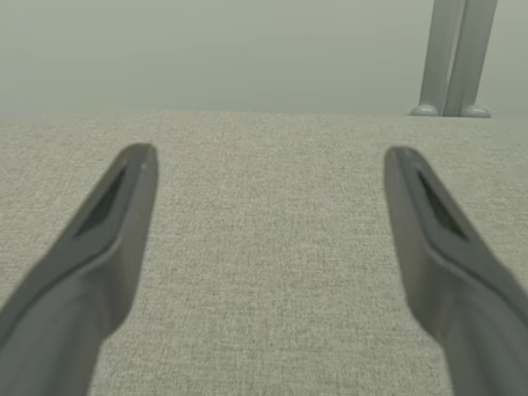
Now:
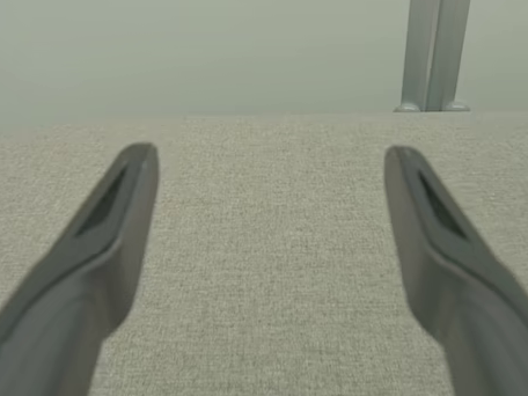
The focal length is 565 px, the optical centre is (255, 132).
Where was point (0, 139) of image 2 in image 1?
[3, 126]
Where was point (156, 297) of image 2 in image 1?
[160, 310]
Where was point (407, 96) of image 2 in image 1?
[425, 98]
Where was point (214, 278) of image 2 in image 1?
[223, 293]
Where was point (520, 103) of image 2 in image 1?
out of view
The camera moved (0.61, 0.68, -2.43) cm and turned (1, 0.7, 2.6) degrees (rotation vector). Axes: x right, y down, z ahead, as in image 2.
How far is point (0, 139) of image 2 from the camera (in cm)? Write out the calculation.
Match in image 1: (3, 126)
Lens distortion: small
With the camera's turn undone = (3, 126) rotated by (-1, -0.7, -2.6) degrees = (-5, 148)
Shift in y = 148 - 139 = 9 px, too small to triangulate
Estimated depth ≈ 48.7 cm
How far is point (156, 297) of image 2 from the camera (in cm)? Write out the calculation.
Match in image 1: (160, 310)
Lens distortion: small
With the camera's turn undone = (160, 310) rotated by (-1, -0.7, -2.6) degrees = (161, 326)
Shift in y = 326 - 297 = 29 px
Pixels from centre = 326 - 132 = 194 px
Depth = (focal length * move down - pixels from centre * move ahead) / shift = (565 * 0.68 - 194 * (-2.43)) / 29 = (384.2 - (-471.42)) / 29 = 855.62 / 29 = 29.5 cm
